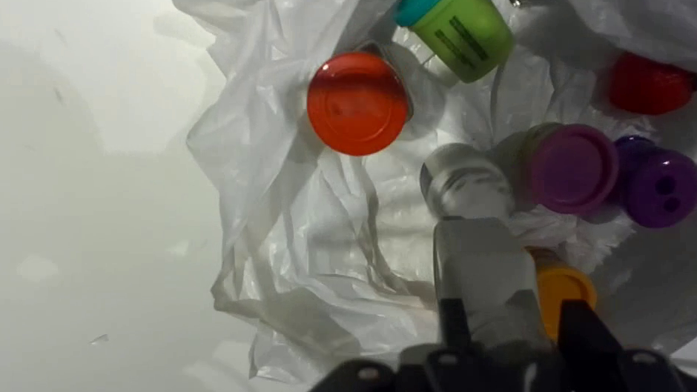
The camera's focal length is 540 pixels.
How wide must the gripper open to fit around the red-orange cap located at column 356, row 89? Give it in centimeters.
4.2cm
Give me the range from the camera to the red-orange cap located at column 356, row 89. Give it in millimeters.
231mm
